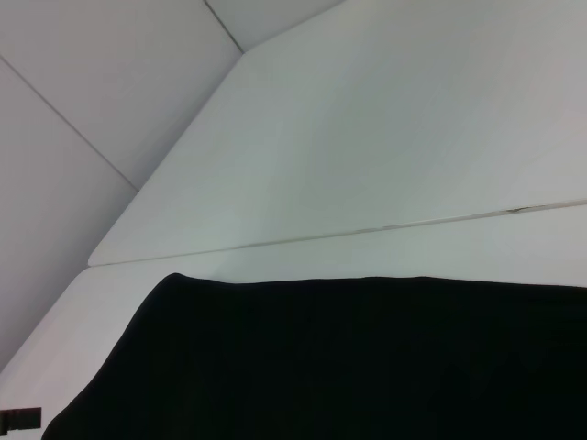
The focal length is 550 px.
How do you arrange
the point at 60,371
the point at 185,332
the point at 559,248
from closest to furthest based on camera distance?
1. the point at 559,248
2. the point at 185,332
3. the point at 60,371

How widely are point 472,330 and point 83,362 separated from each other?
0.486m

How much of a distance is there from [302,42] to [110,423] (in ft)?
2.385

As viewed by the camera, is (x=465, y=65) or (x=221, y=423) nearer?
(x=221, y=423)

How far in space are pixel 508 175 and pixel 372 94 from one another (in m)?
0.285

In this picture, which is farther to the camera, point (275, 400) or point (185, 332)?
point (185, 332)

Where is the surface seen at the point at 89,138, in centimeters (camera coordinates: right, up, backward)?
(-36.7, 14.5, -98.2)

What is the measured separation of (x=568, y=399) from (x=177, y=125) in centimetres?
93.9

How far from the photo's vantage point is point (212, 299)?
1.882 ft

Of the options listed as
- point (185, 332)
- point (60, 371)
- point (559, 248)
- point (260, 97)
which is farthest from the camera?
point (260, 97)

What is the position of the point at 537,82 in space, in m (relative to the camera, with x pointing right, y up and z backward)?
(0.217, 0.126, -0.508)

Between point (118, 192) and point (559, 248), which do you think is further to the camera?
point (118, 192)

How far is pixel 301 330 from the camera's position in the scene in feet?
1.516

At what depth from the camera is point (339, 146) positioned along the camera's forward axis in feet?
2.145

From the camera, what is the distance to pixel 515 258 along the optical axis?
0.385 meters

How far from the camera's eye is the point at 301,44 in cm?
100.5

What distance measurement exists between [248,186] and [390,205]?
0.873 feet

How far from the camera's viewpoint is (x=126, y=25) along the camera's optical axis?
1.027 meters

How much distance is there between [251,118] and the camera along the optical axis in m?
0.899

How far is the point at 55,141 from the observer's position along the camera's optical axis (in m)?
0.942

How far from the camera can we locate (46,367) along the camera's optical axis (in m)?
0.716

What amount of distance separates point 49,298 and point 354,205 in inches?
24.53

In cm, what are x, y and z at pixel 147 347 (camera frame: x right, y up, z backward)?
(-15.8, -13.2, -58.3)
